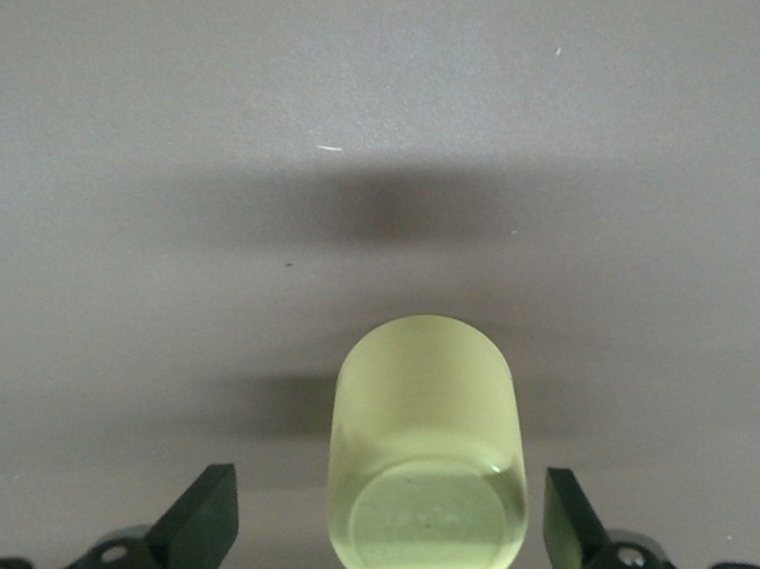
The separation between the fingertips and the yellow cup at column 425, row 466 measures 3.2 cm.
